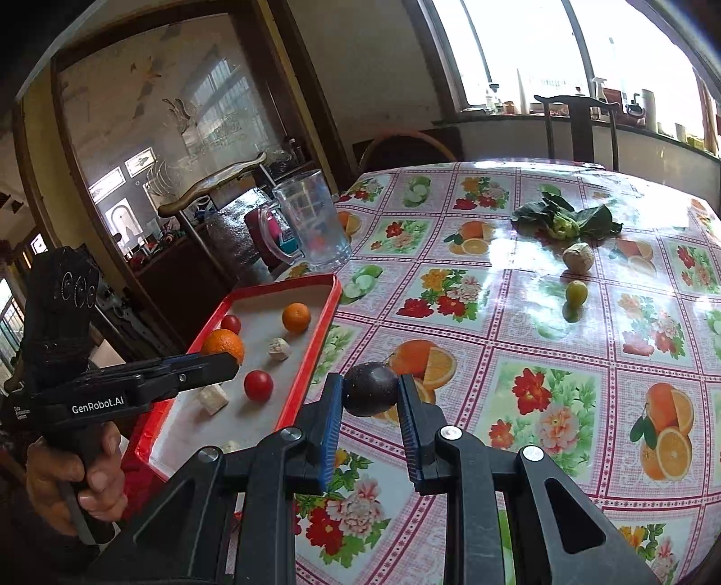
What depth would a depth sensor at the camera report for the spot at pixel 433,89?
~123.5cm
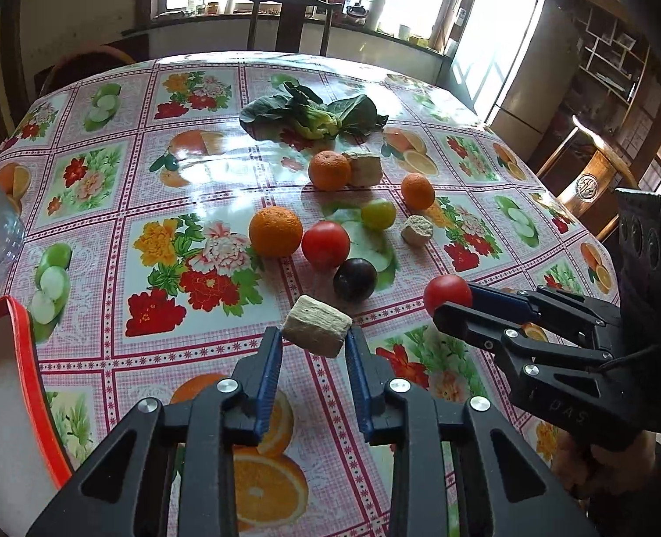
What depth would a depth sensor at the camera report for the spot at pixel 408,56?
~123.7cm
